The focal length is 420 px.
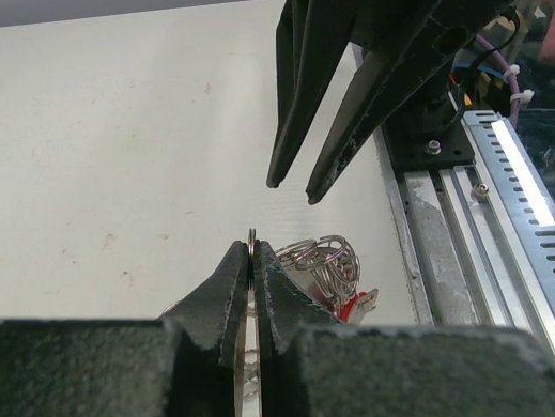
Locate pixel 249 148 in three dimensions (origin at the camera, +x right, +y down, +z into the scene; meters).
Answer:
(-0.027, -0.058, 0.399)

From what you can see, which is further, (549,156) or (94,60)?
(94,60)

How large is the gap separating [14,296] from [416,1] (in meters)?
0.34

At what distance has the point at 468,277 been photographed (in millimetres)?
310

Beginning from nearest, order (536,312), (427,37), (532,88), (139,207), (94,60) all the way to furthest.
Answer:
1. (427,37)
2. (536,312)
3. (139,207)
4. (532,88)
5. (94,60)

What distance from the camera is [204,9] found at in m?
0.57

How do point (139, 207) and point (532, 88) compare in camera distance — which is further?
point (532, 88)

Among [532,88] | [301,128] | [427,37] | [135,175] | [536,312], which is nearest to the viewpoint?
[427,37]

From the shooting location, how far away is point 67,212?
1.197 feet

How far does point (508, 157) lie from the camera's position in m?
0.38

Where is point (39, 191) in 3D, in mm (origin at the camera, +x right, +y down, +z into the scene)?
(-226, -16, 383)

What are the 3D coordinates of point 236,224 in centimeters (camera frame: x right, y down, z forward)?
(-3.4, 1.3, 34.6)

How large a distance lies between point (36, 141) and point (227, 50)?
0.24 meters

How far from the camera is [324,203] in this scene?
13.93 inches

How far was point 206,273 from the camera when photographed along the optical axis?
0.32m

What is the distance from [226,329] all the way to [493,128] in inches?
15.73

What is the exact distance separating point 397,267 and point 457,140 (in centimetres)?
14.4

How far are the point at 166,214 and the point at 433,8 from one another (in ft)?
0.91

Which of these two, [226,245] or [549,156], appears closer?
[226,245]

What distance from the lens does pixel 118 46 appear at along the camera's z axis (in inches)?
20.88

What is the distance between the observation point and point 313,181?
6.71 inches

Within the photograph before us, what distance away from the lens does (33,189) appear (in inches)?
15.17

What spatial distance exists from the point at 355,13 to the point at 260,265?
8.4 cm
